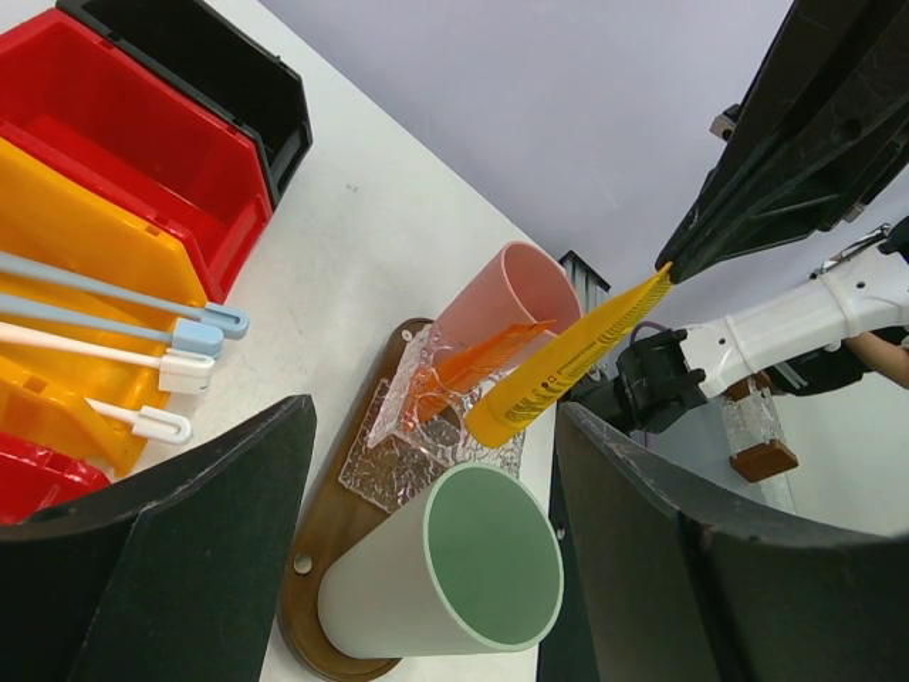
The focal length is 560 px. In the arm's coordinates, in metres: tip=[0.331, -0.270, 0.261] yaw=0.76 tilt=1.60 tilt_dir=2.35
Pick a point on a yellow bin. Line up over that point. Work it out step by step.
Yellow bin: pixel (54, 223)
Where the gripper would land: (160, 613)
Offset right in the picture ~ -0.133 m
Offset up in the picture ~ 0.169 m
Picture right, in the arm's axes = (cos(yaw), sin(yaw)) = (cos(0.76), sin(0.76)) = (0.725, 0.689)
Picture up, in the arm's axes = (-sin(yaw), cos(yaw)) = (-0.689, 0.725)
Move = offset right * picture right + offset up * picture up = -0.133 * (0.725, 0.689) + 0.169 * (-0.689, 0.725) = (-0.213, 0.031) m
Target = tip + move = (0.331, -0.270) + (-0.213, 0.031) = (0.118, -0.239) m
Length of the move = sqrt((-0.213)**2 + 0.031**2) = 0.215 m
Already lined up (within 0.02 m)? 0.215 >= 0.02, so no
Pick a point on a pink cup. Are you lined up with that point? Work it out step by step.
Pink cup: pixel (519, 269)
Where the gripper would land: (160, 613)
Offset right in the picture ~ 0.154 m
Offset up in the picture ~ 0.261 m
Picture right, in the arm's axes = (cos(yaw), sin(yaw)) = (cos(0.76), sin(0.76)) = (0.725, 0.689)
Picture up, in the arm's axes = (-sin(yaw), cos(yaw)) = (-0.689, 0.725)
Move = offset right * picture right + offset up * picture up = 0.154 * (0.725, 0.689) + 0.261 * (-0.689, 0.725) = (-0.068, 0.295) m
Target = tip + move = (0.331, -0.270) + (-0.068, 0.295) = (0.263, 0.025) m
Length of the move = sqrt((-0.068)**2 + 0.295**2) = 0.303 m
Lined up (within 0.02 m)? 0.303 >= 0.02, so no
